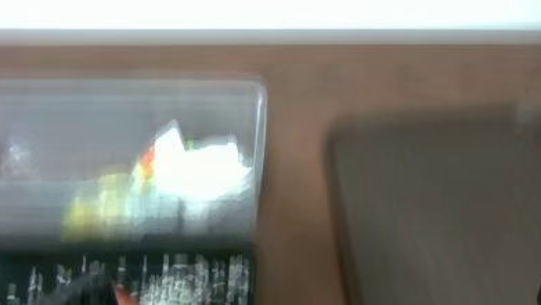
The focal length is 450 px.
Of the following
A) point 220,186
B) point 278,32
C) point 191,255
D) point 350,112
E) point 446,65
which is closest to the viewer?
point 220,186

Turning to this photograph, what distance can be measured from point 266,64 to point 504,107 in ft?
1.090

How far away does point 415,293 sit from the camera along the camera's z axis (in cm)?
42.0

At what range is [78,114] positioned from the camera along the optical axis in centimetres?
53.0

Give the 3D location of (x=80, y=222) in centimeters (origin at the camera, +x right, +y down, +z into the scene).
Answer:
(-17.9, 6.6, 45.9)

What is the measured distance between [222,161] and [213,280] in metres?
0.124

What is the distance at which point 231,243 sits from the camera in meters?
0.458

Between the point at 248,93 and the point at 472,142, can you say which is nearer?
the point at 248,93

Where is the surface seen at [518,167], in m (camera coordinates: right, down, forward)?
(0.296, 0.018, 0.504)

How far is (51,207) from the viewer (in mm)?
436

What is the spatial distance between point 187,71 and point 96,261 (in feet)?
0.937

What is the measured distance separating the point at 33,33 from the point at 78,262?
407 millimetres

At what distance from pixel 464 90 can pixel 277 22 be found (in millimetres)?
298

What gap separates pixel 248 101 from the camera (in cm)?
48.3

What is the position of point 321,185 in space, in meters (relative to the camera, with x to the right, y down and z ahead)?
(0.059, 0.036, 0.505)

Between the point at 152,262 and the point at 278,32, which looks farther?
the point at 278,32

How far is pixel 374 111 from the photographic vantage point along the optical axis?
571 mm

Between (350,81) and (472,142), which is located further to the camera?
(350,81)

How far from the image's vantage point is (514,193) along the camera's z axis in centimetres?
48.2

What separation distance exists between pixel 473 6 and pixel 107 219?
1.925ft

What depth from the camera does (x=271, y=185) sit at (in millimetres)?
509

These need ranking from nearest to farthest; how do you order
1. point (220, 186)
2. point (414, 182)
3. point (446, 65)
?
point (220, 186) → point (414, 182) → point (446, 65)

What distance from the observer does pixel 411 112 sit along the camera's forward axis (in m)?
0.565
